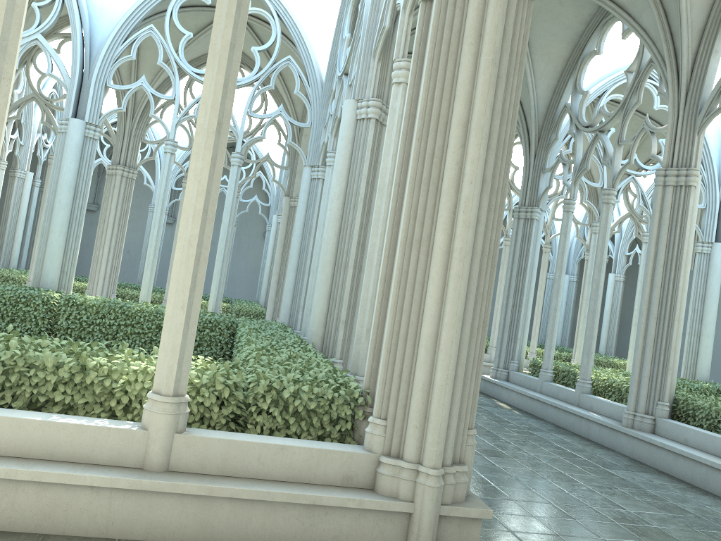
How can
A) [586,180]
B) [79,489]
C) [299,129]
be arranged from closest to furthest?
[79,489]
[586,180]
[299,129]

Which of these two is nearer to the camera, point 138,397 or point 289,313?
point 138,397

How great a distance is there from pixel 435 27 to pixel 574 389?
8.24 meters

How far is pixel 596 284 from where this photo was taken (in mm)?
10527

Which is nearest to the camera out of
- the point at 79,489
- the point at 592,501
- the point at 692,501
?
the point at 79,489

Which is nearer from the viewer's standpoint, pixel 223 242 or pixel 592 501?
pixel 592 501

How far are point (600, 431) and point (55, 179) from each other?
404 inches

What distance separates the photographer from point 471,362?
4133 millimetres

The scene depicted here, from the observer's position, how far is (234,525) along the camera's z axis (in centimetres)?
369

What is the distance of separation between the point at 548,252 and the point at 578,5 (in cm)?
829

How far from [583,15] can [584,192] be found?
3697mm

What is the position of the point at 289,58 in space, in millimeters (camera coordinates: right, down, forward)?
(-1412, -4221, 12456)

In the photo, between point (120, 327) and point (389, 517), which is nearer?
point (389, 517)

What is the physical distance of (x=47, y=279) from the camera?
11244mm

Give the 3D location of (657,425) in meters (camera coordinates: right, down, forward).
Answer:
(4.04, 2.10, 8.49)

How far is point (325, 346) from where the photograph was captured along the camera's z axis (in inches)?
306

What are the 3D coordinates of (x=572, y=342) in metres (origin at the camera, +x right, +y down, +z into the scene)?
(11.07, 3.76, 32.56)

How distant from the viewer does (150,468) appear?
12.2ft

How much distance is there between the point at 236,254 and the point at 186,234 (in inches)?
1014

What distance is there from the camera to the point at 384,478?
394cm

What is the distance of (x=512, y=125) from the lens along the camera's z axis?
170 inches

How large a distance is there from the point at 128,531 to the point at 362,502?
4.47ft

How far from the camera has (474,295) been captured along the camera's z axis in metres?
4.07
